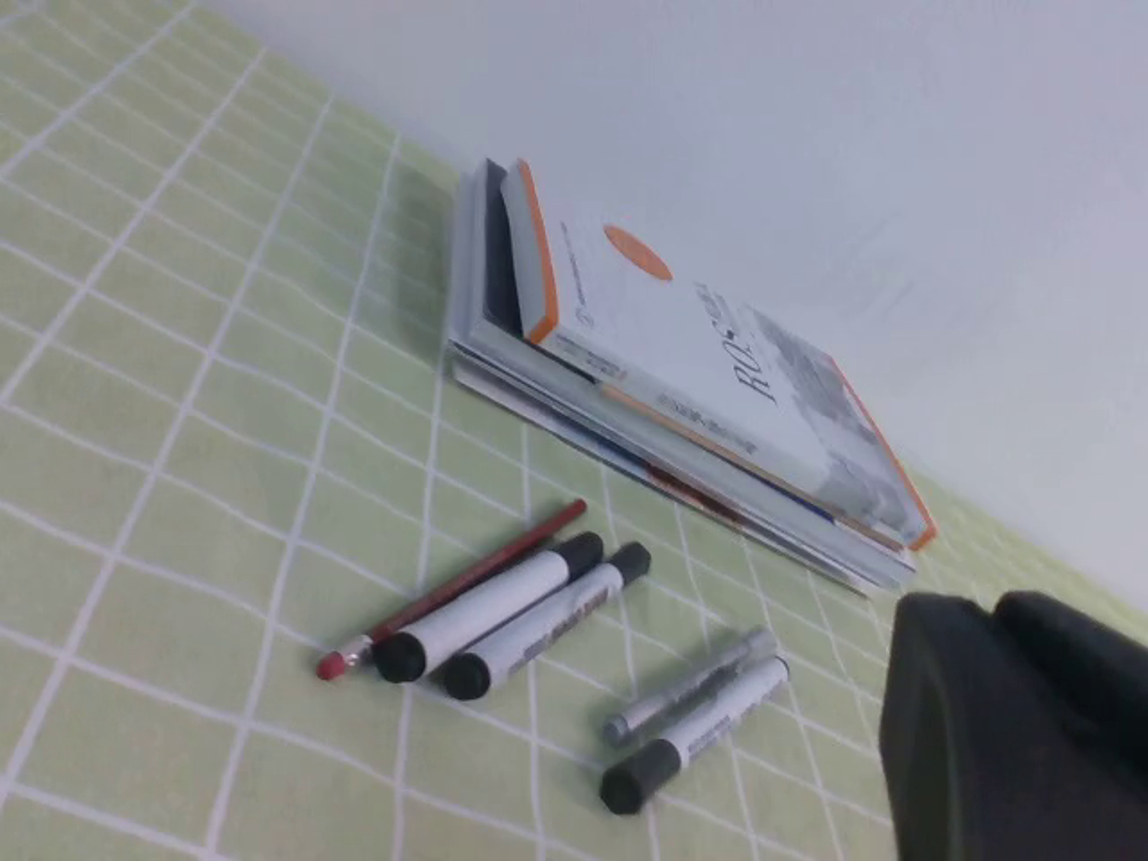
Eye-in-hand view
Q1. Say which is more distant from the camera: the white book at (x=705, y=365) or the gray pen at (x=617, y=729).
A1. My answer is the white book.

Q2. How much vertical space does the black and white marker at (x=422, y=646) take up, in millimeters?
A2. I'd say 16 millimetres.

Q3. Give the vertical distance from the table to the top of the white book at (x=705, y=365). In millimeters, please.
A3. Its top is 59 millimetres up.

